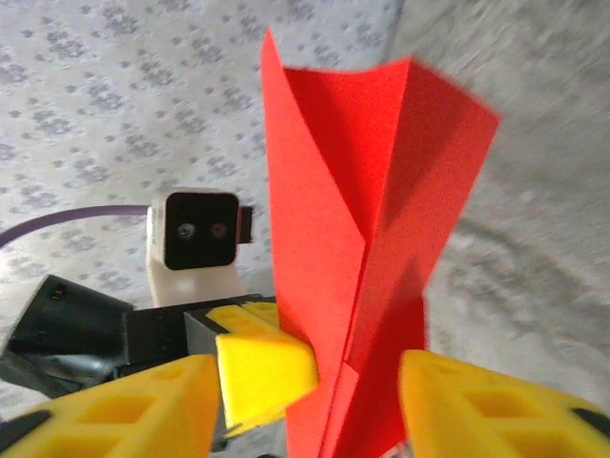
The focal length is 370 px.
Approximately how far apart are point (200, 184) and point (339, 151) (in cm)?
53.9

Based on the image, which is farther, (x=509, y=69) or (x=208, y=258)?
(x=509, y=69)

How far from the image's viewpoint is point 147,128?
0.587 meters

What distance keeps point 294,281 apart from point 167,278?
0.303 feet

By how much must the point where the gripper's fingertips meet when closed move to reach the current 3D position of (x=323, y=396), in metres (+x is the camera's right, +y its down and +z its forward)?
(0.005, 0.025, 0.040)

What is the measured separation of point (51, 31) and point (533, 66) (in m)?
0.616

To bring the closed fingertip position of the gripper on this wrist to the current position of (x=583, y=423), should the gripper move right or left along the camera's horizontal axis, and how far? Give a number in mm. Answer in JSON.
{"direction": "right", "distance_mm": 43}

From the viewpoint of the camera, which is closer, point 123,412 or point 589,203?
point 123,412

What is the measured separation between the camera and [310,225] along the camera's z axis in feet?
0.435

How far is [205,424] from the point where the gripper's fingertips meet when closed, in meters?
0.027

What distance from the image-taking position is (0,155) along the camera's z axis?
1.775 ft

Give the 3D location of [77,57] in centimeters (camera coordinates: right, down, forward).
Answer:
(-33.6, -25.3, 54.2)

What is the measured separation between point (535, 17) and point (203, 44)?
0.456m

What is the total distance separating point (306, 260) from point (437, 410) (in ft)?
0.244

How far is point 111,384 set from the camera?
0.074 meters

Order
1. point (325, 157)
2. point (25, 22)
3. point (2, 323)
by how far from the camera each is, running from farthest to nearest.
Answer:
point (2, 323) → point (25, 22) → point (325, 157)

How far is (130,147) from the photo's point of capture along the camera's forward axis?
586 millimetres

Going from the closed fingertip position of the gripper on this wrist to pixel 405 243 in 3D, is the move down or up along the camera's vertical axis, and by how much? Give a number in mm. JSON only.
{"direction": "up", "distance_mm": 31}

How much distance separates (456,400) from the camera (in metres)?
0.066

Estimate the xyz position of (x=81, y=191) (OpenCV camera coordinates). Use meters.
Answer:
(-0.353, -0.060, 0.580)

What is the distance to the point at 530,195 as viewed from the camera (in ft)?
1.008

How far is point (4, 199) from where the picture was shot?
1.816 ft

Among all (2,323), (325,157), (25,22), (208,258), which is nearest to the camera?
(325,157)

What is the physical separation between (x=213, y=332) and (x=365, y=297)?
0.212ft

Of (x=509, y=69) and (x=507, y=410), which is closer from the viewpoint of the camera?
(x=507, y=410)

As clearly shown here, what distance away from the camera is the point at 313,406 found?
139 millimetres

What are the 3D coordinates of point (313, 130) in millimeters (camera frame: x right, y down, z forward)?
(2, -34, 129)
